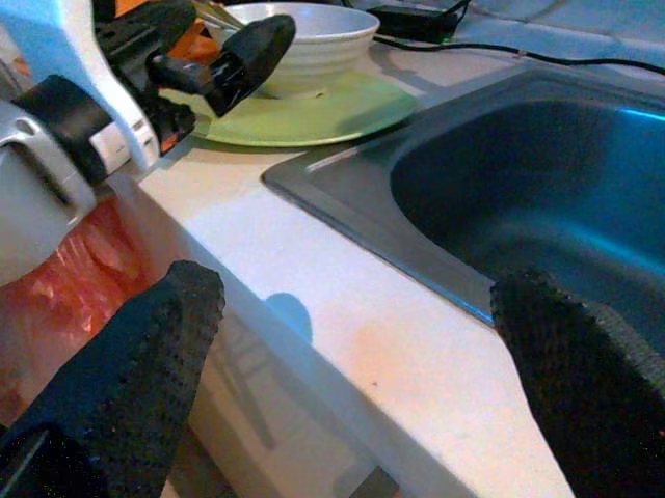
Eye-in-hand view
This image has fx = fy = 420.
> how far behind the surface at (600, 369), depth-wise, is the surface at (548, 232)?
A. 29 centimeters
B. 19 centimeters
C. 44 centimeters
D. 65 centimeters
C
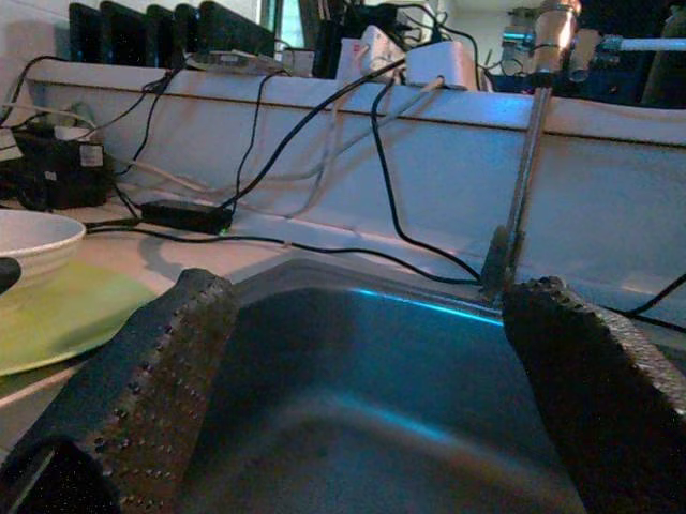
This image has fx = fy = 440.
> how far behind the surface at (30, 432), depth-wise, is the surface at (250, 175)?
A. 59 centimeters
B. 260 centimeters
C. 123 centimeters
A
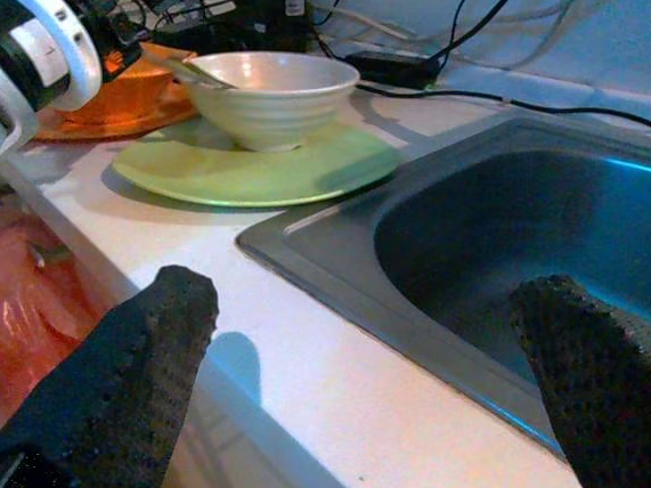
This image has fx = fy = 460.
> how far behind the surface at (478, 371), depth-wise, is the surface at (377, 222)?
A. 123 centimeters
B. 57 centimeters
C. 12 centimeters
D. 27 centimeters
C
